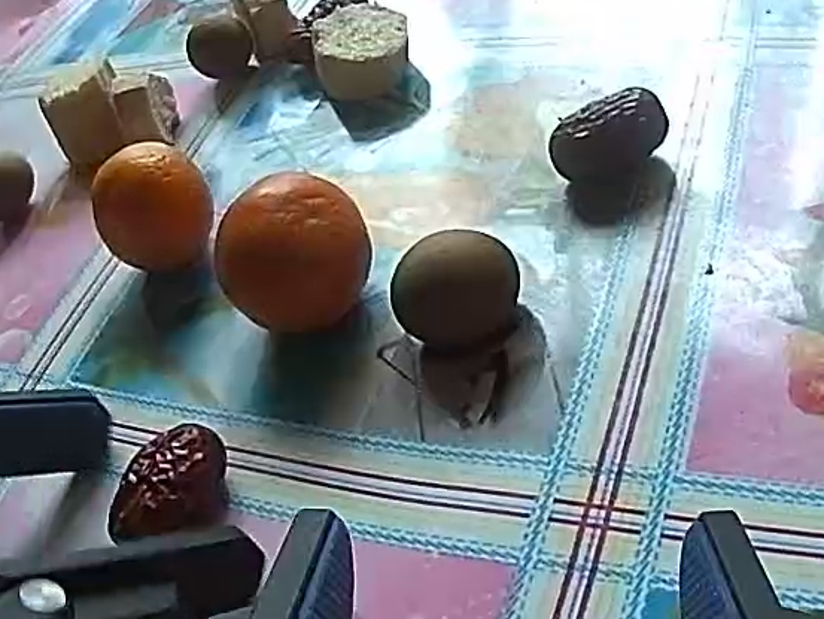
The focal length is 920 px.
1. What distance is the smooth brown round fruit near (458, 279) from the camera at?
Around 18.3 centimetres.
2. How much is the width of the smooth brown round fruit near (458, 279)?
It measures about 2.7 centimetres.
